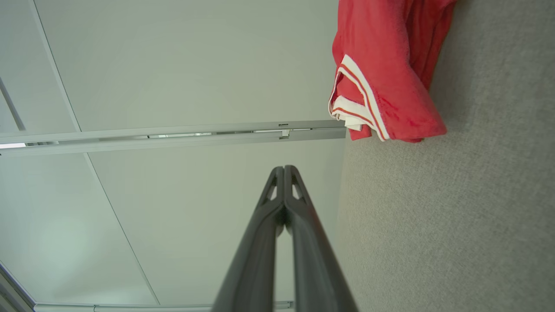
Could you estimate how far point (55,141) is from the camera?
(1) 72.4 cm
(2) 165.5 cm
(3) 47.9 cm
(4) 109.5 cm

3

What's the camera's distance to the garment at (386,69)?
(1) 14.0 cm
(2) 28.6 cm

1

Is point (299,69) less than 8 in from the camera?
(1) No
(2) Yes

1

